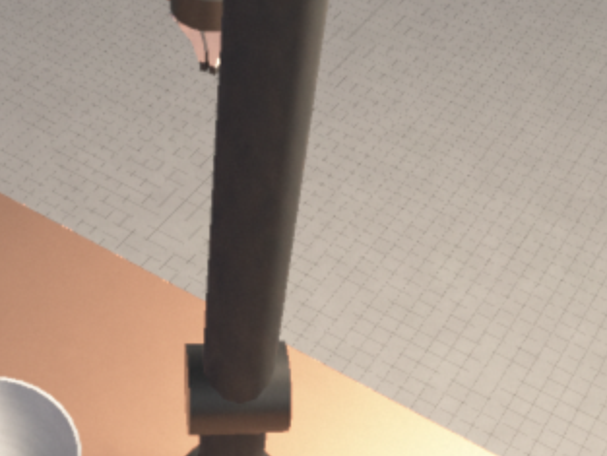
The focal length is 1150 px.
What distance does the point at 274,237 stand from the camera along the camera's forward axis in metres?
0.723

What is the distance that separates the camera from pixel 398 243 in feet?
7.933

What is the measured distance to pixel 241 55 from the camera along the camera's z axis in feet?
1.988

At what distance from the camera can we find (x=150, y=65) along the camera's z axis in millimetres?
2776

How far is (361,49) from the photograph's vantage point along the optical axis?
2.886 metres

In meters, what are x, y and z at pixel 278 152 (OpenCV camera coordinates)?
(-0.014, -0.043, 0.660)

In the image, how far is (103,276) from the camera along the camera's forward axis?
1.202 meters

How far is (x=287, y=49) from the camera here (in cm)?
59.8

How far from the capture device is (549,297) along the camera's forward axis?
2348mm

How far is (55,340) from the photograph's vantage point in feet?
3.727
